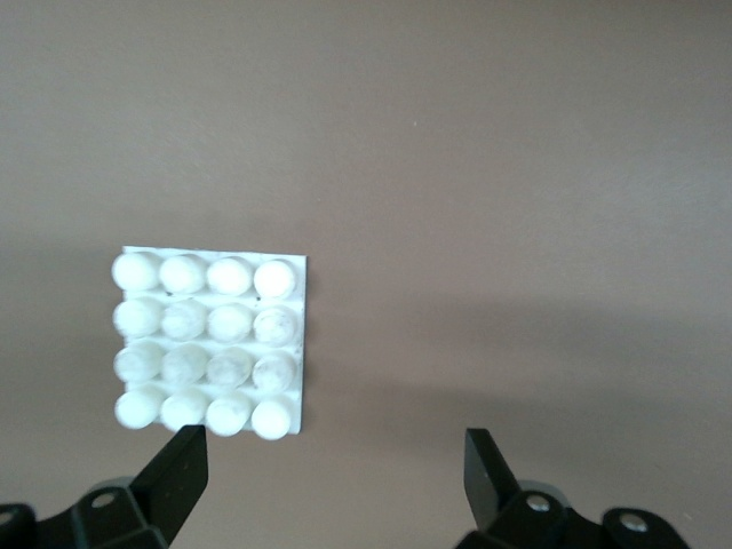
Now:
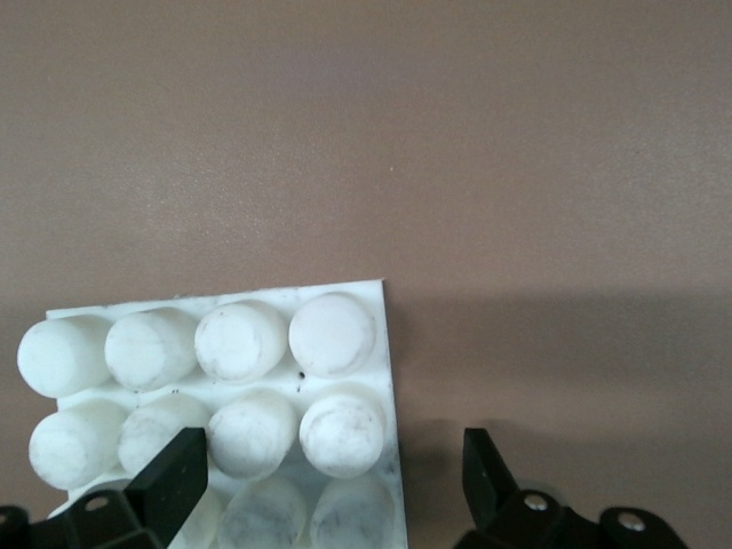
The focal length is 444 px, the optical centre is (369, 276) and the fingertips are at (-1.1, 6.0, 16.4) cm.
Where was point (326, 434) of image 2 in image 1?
[266, 326]
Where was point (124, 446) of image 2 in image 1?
[165, 320]
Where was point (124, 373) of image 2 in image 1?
[168, 285]
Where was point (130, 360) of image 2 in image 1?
[172, 279]
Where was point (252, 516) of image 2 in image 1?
[225, 361]
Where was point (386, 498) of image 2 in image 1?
[292, 362]
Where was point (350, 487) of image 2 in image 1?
[274, 353]
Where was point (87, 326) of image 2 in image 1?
[148, 258]
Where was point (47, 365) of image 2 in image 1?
[129, 275]
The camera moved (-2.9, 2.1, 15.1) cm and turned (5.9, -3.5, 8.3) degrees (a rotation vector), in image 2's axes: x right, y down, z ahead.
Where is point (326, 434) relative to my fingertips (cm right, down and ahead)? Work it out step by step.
In image 1: (266, 326)
Lens distortion: small
With the camera's turn undone = (266, 326) rotated by (-5.9, 3.5, -8.3) degrees = (304, 385)
Parallax in y = 385 - 434 = -49 px
Pixels from centre = 385 - 276 = 109 px
Depth = (focal length * move down - pixels from centre * move ahead) / parallax = (444 * 2.1 - 109 * 15.1) / (-49) = (932.4 - 1645.9) / (-49) = -713.5 / (-49) = 14.6 cm
Right of the camera = (x - centre x) * depth / focal length = (326 - 369) * 14.6 / 444 = -1.4 cm
Down from the camera = (y - centre y) * depth / focal length = (434 - 276) * 14.6 / 444 = 5.2 cm
From the fingertips = (right, down, depth) - fingertips = (-1.4, 5.2, 14.6) - (-1.1, 6.0, 16.4) = (-0.3, -0.8, -1.8) cm
Between the fingers? yes
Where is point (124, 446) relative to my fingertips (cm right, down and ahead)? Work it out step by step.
In image 1: (165, 320)
Lens distortion: small
With the camera's turn undone = (165, 320) rotated by (-5.9, 3.5, -8.3) degrees = (205, 392)
Parallax in x = 205 - 124 = 81 px
Pixels from centre = 205 - 369 = -164 px
Depth = (focal length * move right - pixels from centre * move ahead) / parallax = (444 * (-2.9) - (-164) * 15.1) / 81 = (-1287.6 - (-2476.4)) / 81 = 1188.8 / 81 = 14.7 cm
Right of the camera = (x - centre x) * depth / focal length = (124 - 369) * 14.7 / 444 = -8.1 cm
Down from the camera = (y - centre y) * depth / focal length = (446 - 276) * 14.7 / 444 = 5.6 cm
From the fingertips = (right, down, depth) - fingertips = (-8.1, 5.6, 14.7) - (-1.1, 6.0, 16.4) = (-7.0, -0.4, -1.7) cm
Between the fingers? no
